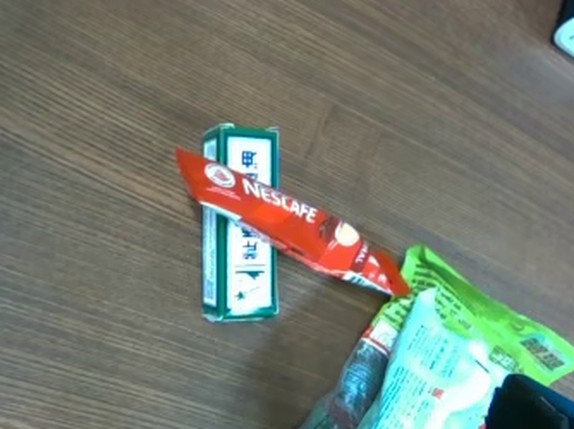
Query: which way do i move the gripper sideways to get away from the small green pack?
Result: left
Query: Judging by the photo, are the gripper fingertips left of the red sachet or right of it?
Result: left
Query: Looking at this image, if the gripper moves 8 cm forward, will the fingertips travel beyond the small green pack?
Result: No
